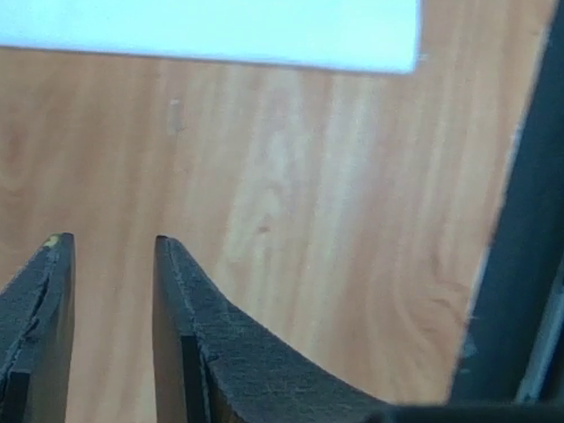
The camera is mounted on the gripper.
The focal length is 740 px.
The distance from the camera to the point at x=347, y=159 is 0.266 m.
Weighing the point at x=519, y=294 against the point at x=184, y=167 for camera distance, the nearer is the point at x=184, y=167.
Between the point at x=250, y=329 and the point at x=535, y=14, the nearer to the camera turns out to be the point at x=250, y=329.
Of the point at x=100, y=27 and the point at x=393, y=371, the one sitting further away is the point at x=393, y=371.
Going straight from the point at x=100, y=27 to the point at x=393, y=371 covers 0.168 m.
The straight-line distance between the point at x=519, y=294 and the point at x=347, y=159 is 0.097 m.
